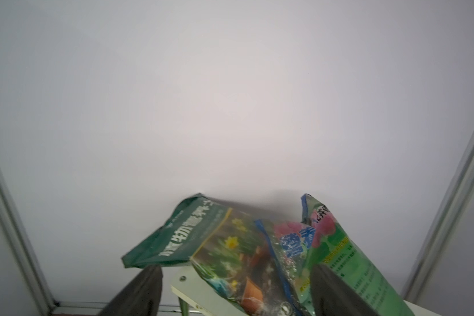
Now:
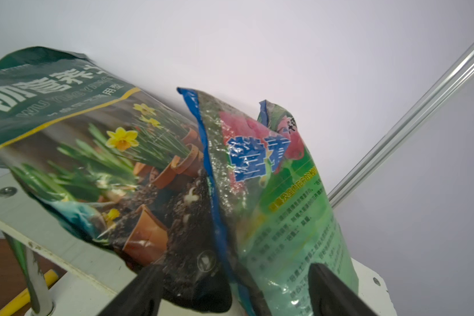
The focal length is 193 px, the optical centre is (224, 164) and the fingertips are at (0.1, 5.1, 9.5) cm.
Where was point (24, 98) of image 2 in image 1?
[189, 231]
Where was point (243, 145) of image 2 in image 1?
[287, 238]
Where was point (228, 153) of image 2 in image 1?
[281, 244]
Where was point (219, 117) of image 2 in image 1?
[273, 228]
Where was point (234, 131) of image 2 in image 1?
[281, 232]
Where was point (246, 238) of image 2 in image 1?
[302, 290]
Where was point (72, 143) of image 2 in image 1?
[212, 249]
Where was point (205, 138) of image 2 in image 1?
[269, 240]
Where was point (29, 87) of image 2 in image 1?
[188, 224]
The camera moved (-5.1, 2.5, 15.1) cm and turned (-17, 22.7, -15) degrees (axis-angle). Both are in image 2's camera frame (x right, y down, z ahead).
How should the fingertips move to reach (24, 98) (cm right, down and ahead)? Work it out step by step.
Match in image 1: (189, 231)
Lens distortion: small
Corrected for the turn = (189, 231) rotated by (17, -22.7, 15) degrees = (92, 154)
Shift in x = 92 - 24 = 68 px
Pixels from centre = 92 - 224 = -132 px
Depth = (focal length * move right - pixels from centre * move ahead) / shift = (193 * (-5.1) - (-132) * 15.1) / 68 = (-984.3 - (-1993.2)) / 68 = 1008.9 / 68 = 14.8 cm
Right of the camera: about -15.4 cm
Down from the camera: about -4.8 cm
Offset = (right, down, depth) - fingertips = (-15.4, -4.8, 14.8) - (0.1, 5.1, 9.5) = (-15.5, -9.9, 5.3) cm
Is that point where the fingertips would close? no
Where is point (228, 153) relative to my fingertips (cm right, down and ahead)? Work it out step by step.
Match in image 1: (281, 244)
Lens distortion: small, but non-square pixels can throw off triangulation
Estimated depth: about 12.2 cm
Right of the camera = (x - centre x) * depth / focal length = (228 - 224) * 12.2 / 193 = 0.3 cm
Down from the camera = (y - centre y) * depth / focal length = (153 - 164) * 12.2 / 193 = -0.7 cm
Offset = (right, down, depth) - fingertips = (0.3, -0.7, 12.2) - (0.1, 5.1, 9.5) = (0.2, -5.8, 2.7) cm
Is that point where the fingertips would close? no
